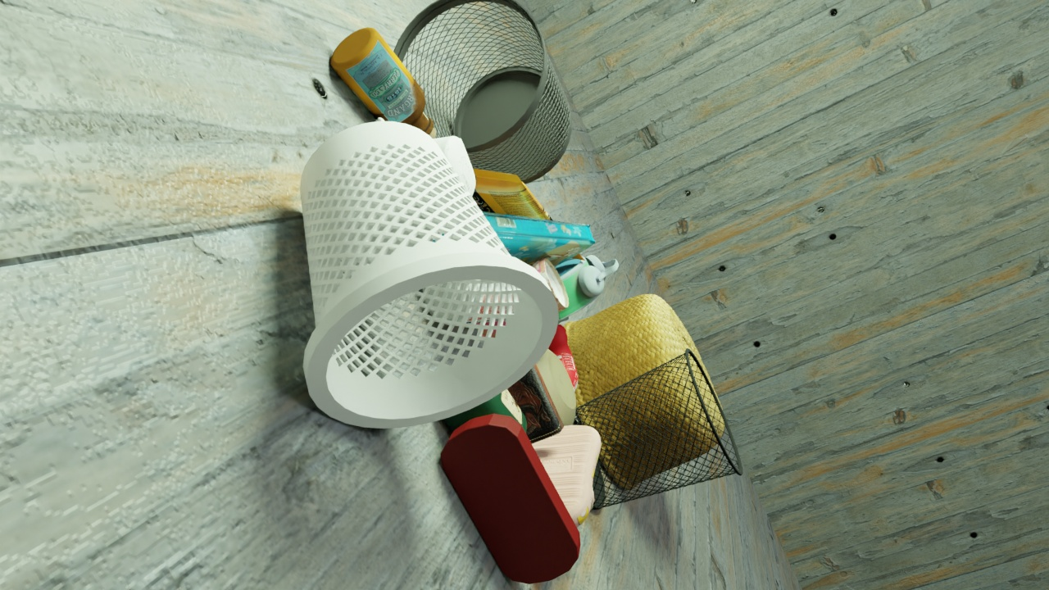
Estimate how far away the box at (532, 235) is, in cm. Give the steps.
Endpoints: (491, 229), (594, 242)
Physical size ≈ 13.1 cm
Size in the image = √((594 - 491)² + (242 - 229)²) = 104 px
Focal length ≈ 750 px
Depth = focal length × physical size / size in the image = 750 × 13.1 / 104 = 94.5 cm
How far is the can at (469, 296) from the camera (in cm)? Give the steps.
Endpoints: (414, 295), (514, 307)
Physical size ≈ 11.6 cm
Size in the image = √((514 - 414)² + (307 - 295)²) = 101 px
Depth = focal length × physical size / size in the image = 750 × 11.6 / 101 = 86.1 cm
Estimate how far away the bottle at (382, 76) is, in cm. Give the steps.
Endpoints: (349, 34), (433, 136)
Physical size ≈ 16.1 cm
Size in the image = √((433 - 349)² + (136 - 34)²) = 132 px
Depth = focal length × physical size / size in the image = 750 × 16.1 / 132 = 91.5 cm
